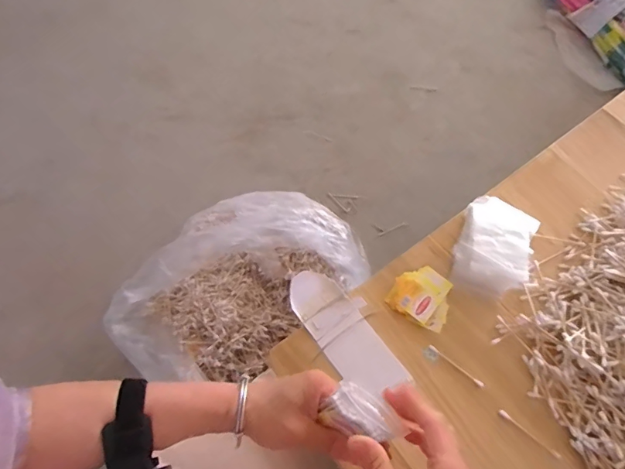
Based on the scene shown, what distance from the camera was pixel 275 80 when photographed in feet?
4.226

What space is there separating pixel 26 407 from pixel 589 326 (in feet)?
1.768

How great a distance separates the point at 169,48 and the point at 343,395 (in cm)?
123.5

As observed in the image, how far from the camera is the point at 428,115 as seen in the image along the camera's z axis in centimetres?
126.8

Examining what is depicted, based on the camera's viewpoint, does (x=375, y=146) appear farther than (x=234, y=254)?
Yes

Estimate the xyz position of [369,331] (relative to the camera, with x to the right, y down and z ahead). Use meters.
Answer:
(0.065, 0.110, 0.508)

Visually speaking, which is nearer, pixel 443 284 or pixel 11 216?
pixel 443 284

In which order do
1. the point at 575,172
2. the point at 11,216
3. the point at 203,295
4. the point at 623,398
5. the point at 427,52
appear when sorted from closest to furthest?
the point at 623,398 → the point at 575,172 → the point at 203,295 → the point at 11,216 → the point at 427,52

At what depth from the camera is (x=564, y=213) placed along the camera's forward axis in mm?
578

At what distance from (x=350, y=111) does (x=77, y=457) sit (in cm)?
111.8

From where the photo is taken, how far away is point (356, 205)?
3.679 feet

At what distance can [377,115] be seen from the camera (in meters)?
1.274

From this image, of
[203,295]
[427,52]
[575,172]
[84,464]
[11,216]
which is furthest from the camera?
[427,52]

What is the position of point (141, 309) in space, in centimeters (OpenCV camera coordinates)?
(-33.8, 15.0, 88.8)

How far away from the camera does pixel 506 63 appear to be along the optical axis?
1.340 meters

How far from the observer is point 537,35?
4.437 ft

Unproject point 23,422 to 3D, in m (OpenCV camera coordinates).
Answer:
(-0.205, 0.133, 0.317)

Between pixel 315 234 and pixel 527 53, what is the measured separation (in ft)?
3.099

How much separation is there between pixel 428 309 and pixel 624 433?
0.216 meters

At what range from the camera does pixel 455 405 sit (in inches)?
18.95

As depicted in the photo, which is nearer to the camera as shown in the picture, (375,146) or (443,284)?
(443,284)

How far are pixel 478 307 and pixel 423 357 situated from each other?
86mm

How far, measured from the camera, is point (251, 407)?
0.368m
